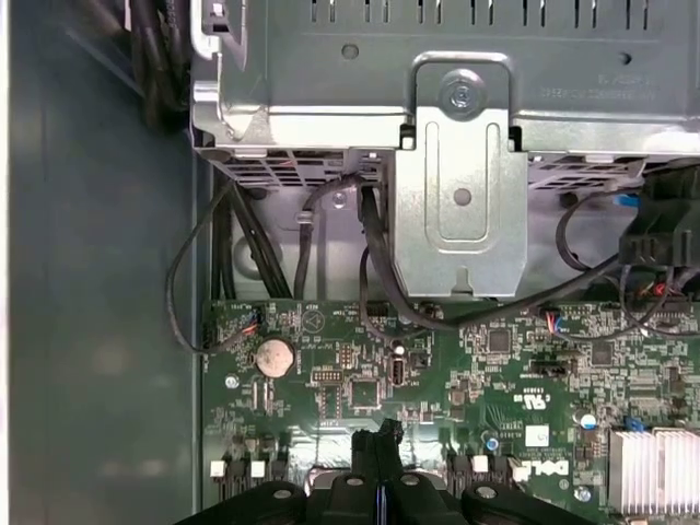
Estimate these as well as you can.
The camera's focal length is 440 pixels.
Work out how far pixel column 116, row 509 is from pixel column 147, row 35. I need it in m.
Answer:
0.160 m
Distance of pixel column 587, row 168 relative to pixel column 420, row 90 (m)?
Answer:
0.088 m
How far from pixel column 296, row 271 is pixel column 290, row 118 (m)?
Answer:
0.112 m
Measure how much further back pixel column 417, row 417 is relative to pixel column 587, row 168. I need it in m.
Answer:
0.053 m
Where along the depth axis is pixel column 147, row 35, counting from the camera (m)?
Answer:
0.132 m
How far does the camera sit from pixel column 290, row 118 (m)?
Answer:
0.157 m
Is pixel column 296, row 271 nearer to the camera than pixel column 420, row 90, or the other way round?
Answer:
Pixel column 420, row 90
